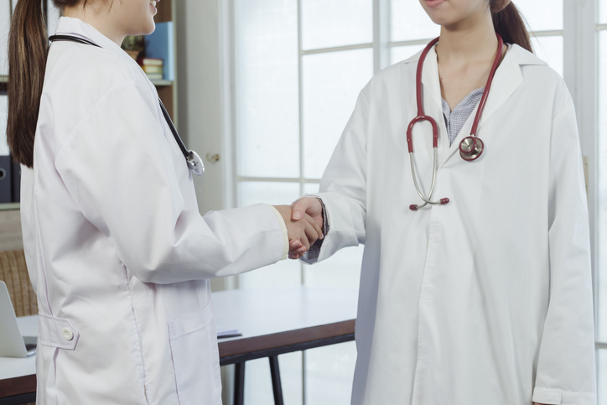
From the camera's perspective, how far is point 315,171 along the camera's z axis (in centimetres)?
281

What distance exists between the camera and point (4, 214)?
2.86m

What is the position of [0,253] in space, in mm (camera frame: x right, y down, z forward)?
(-1287, 217, 2566)

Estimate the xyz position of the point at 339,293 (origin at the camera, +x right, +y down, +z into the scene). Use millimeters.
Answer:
(132, 338, 2238)

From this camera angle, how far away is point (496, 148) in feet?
3.72

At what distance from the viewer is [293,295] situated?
223cm

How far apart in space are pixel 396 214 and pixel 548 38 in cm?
127

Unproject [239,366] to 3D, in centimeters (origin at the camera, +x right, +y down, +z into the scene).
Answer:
(-24, 61, 227)

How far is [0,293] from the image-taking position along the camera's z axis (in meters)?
1.49

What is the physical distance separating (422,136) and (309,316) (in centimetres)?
88

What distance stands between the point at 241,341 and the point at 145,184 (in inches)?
34.5

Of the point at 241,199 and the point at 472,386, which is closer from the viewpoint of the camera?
the point at 472,386

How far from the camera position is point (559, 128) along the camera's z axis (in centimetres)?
111

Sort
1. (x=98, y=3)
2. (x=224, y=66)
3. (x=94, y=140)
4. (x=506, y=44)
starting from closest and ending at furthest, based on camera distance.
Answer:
(x=94, y=140) → (x=98, y=3) → (x=506, y=44) → (x=224, y=66)

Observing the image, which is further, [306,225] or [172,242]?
[306,225]

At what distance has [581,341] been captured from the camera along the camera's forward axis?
1079mm

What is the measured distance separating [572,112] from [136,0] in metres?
0.82

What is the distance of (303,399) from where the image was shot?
288 cm

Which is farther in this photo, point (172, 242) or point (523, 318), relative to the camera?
point (523, 318)

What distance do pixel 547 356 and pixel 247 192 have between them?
2.12 metres

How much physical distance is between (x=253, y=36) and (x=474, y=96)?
1962mm

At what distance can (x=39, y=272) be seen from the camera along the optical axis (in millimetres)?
1001

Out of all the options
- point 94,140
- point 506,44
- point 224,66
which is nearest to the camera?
point 94,140
